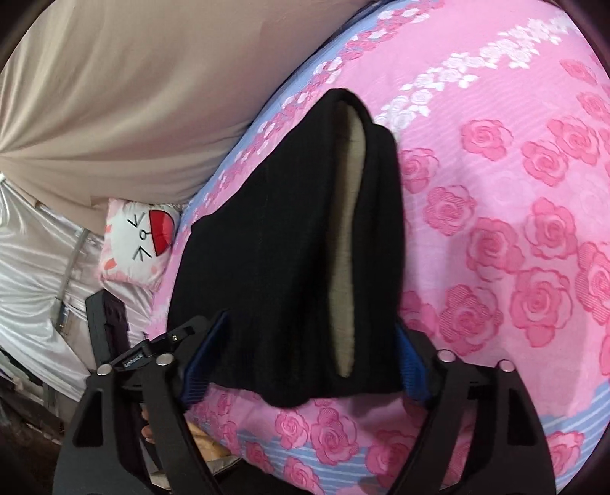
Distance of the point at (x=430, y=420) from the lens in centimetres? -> 4 cm.
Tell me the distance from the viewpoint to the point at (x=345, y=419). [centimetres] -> Looks like 11 cm.
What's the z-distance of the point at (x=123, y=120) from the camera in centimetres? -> It's roughly 39 cm from the lens.
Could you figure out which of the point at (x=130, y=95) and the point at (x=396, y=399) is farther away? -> The point at (x=130, y=95) is further away.
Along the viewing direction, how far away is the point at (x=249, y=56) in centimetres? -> Roughly 34 cm from the viewpoint.
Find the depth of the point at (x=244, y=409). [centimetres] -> 17 cm.
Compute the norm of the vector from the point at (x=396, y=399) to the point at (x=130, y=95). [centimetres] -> ~66 cm
